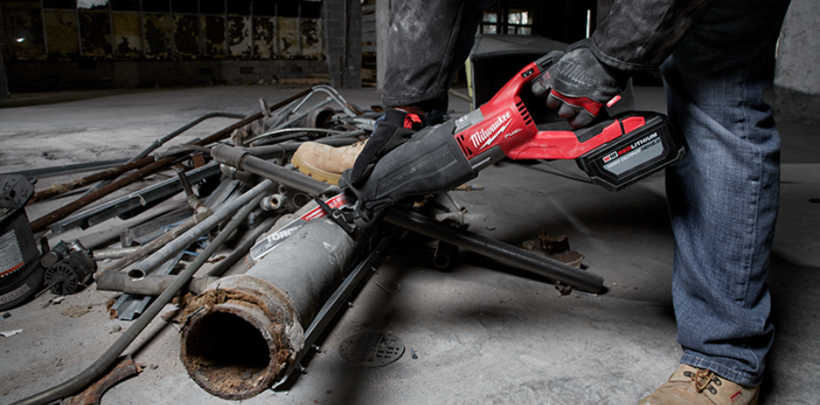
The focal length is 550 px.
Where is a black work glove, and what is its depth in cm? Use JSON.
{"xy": [579, 85], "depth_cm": 68.8}
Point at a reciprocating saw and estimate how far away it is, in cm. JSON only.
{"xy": [516, 139], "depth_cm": 77.7}
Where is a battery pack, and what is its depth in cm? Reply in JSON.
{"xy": [633, 155], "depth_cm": 72.5}
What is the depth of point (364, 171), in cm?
82.7
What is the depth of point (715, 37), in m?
0.650
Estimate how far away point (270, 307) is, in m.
0.572
